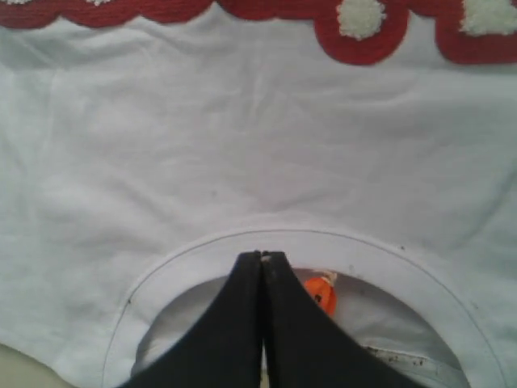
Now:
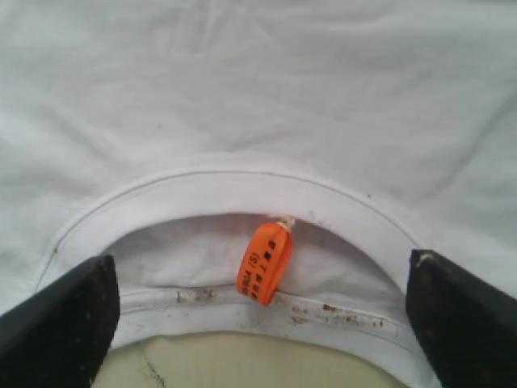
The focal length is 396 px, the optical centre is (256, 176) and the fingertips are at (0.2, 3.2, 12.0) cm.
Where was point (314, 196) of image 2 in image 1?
[353, 250]
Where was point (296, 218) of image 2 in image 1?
[338, 273]
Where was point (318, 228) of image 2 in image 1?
[358, 280]
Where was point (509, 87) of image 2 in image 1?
out of view
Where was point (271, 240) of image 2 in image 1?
[317, 294]
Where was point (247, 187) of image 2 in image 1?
[292, 245]
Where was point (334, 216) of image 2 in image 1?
[372, 269]
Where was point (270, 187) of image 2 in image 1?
[312, 244]
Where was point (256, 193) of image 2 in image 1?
[301, 250]
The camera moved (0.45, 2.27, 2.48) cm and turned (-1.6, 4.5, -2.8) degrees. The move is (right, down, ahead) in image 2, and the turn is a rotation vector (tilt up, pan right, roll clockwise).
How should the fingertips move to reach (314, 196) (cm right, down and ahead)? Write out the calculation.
In image 1: (353, 250)
Lens distortion: small
With the camera's turn undone = (353, 250) rotated by (1.6, -4.5, 2.8) degrees = (317, 241)
Disparity in y = 241 - 196 = 45 px
Pixels from centre = 241 - 176 = 65 px
Depth = (focal length × move down - pixels from centre × move ahead) / disparity = (396 × 2.27 - 65 × 2.48) / 45 = (898.92 - 161.2) / 45 = 737.72 / 45 = 16.4 cm
Right of the camera = (x - centre x) × depth / focal length = (314 - 256) × 16.4 / 396 = 2.4 cm
Down from the camera = (y - centre y) × depth / focal length = (196 - 176) × 16.4 / 396 = 0.8 cm
Offset = (right, down, depth) - fingertips = (2.4, 0.8, 16.4) - (0.2, 3.2, 12.0) = (2.2, -2.4, 4.4) cm
Would the fingertips close on that exact spot? no
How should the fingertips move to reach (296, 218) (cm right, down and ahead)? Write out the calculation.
In image 1: (338, 273)
Lens distortion: small
With the camera's turn undone = (338, 273) rotated by (1.6, -4.5, 2.8) degrees = (301, 263)
Disparity in y = 263 - 218 = 45 px
Pixels from centre = 263 - 176 = 87 px
Depth = (focal length × move down - pixels from centre × move ahead) / disparity = (396 × 2.27 - 87 × 2.48) / 45 = (898.92 - 215.76) / 45 = 683.16 / 45 = 15.2 cm
Right of the camera = (x - centre x) × depth / focal length = (296 - 256) × 15.2 / 396 = 1.5 cm
Down from the camera = (y - centre y) × depth / focal length = (218 - 176) × 15.2 / 396 = 1.6 cm
Offset = (right, down, depth) - fingertips = (1.5, 1.6, 15.2) - (0.2, 3.2, 12.0) = (1.3, -1.6, 3.2) cm
Would the fingertips close on that exact spot? no
